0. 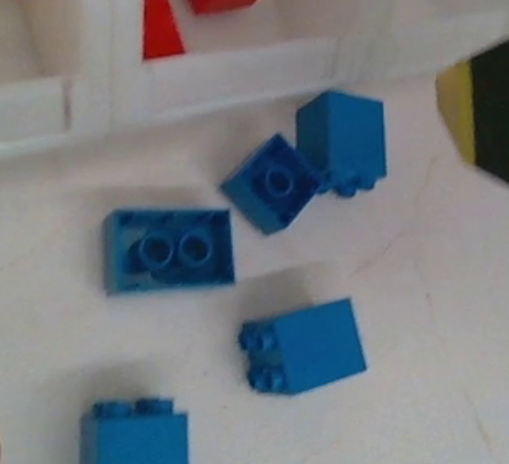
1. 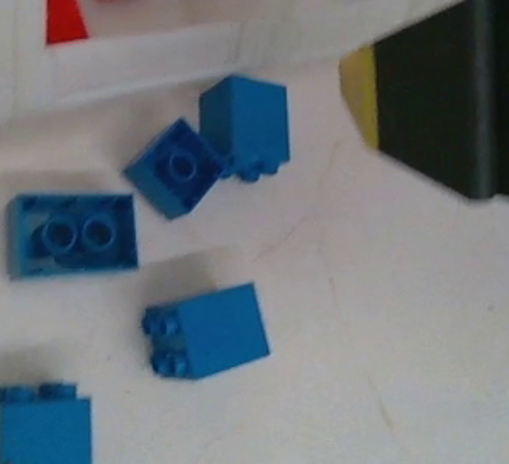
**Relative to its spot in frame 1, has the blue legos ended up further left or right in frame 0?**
Right

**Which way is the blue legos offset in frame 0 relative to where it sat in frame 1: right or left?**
Right

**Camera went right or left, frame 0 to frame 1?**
Right

